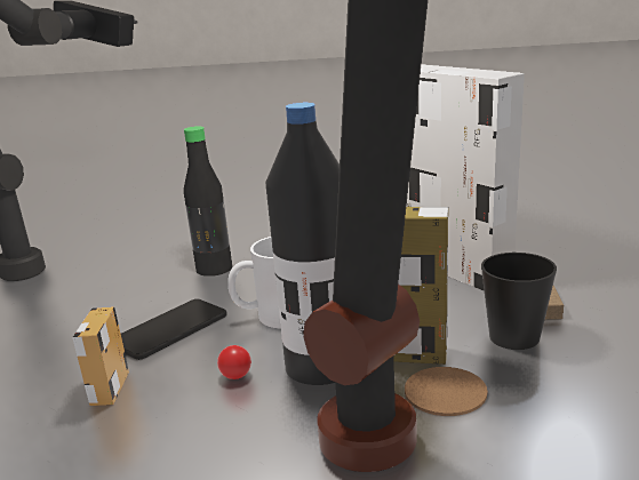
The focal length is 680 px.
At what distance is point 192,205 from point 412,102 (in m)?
0.598

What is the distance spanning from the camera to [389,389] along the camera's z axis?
62.6 centimetres

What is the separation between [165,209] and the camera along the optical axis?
56.17 inches

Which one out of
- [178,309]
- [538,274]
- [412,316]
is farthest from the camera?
[178,309]

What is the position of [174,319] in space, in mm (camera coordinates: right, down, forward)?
(-202, 110, 936)

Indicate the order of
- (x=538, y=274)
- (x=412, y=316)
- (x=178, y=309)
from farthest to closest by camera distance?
1. (x=178, y=309)
2. (x=538, y=274)
3. (x=412, y=316)

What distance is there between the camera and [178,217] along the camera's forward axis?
1371 millimetres

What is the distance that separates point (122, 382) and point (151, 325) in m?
0.133

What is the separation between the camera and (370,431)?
63.1cm

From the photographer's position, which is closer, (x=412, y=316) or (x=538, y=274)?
(x=412, y=316)

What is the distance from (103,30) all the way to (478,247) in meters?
0.806

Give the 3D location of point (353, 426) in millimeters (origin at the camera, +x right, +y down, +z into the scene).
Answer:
(33, 178, 634)

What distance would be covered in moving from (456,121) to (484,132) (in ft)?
0.159

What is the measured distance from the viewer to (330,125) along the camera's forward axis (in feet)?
6.881

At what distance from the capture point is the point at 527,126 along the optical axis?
6.243ft

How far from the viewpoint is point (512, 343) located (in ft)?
2.659

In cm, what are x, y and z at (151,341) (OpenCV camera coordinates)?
(-22.0, 13.3, 88.2)

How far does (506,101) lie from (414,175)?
0.195 meters

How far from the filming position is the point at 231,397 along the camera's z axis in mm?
763

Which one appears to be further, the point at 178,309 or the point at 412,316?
the point at 178,309

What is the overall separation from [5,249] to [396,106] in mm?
848

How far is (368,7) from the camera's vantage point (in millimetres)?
477
